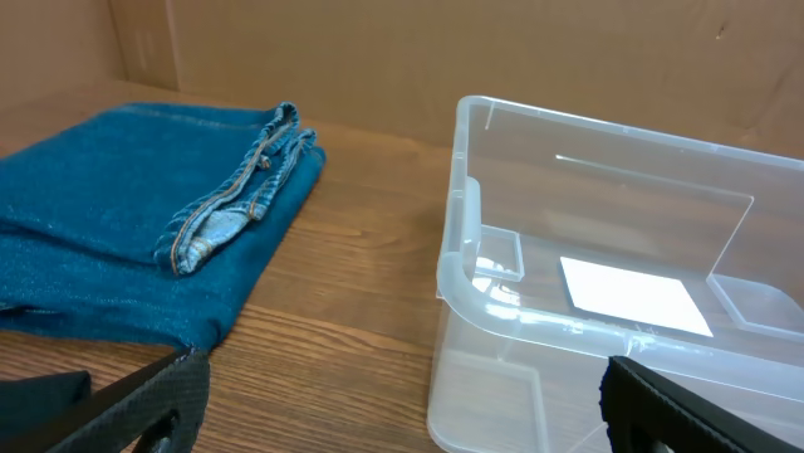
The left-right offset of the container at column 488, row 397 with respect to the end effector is 4.2 cm right.
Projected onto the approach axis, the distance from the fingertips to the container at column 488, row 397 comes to 7.3 cm.
